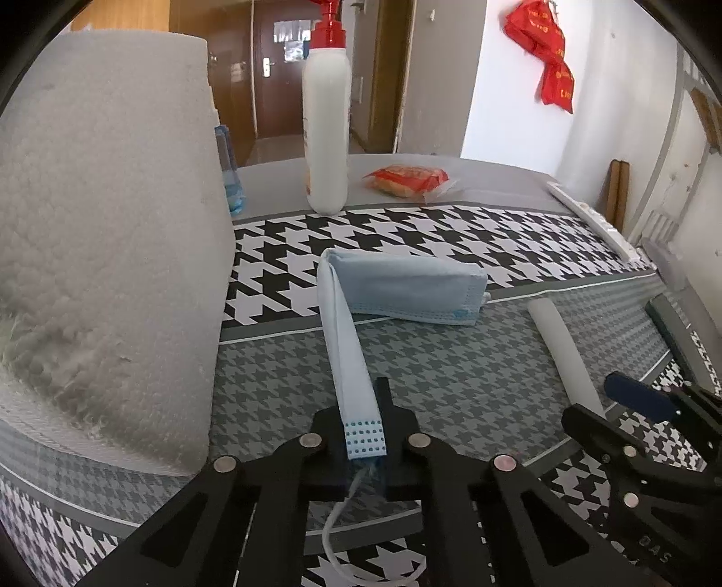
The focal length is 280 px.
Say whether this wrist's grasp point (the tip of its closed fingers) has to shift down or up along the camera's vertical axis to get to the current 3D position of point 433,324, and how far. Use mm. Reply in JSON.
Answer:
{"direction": "up", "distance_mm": 29}

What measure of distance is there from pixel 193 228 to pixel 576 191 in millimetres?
2101

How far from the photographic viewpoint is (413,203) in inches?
10.06

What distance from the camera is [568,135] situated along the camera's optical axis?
100.1 cm

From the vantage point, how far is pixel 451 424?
0.400 ft

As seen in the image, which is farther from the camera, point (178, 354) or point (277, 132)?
point (277, 132)

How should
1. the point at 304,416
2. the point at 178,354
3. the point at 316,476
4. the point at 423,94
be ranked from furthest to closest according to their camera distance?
the point at 423,94 > the point at 304,416 > the point at 178,354 > the point at 316,476

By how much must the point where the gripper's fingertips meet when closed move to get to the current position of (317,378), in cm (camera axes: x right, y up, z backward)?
(-2.3, 0.3, -0.5)

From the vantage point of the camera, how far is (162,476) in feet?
0.298

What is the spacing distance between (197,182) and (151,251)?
2.20 inches

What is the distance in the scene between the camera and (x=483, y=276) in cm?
13.6

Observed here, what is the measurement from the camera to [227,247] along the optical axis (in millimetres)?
165

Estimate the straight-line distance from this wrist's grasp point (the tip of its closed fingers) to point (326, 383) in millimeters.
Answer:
18

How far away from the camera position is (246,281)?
0.176m

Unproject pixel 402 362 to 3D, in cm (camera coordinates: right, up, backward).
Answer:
(2.0, -2.5, -14.4)

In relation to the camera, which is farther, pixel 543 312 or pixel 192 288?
pixel 543 312

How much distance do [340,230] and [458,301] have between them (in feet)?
0.388

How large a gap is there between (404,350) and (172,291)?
117mm

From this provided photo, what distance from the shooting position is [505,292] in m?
0.183

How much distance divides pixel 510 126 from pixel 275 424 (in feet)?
4.897

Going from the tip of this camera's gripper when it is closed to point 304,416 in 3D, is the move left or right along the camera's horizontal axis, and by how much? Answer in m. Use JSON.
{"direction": "left", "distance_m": 0.027}

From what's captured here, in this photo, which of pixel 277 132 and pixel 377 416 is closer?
pixel 377 416

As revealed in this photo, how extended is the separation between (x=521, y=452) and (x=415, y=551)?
0.071 m

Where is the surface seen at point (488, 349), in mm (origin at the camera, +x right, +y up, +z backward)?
(74, -21, -151)

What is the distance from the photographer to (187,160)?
0.095 metres

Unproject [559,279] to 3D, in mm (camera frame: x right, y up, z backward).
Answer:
(175, 31, -201)

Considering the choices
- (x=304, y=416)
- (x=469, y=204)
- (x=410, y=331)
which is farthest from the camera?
(x=469, y=204)
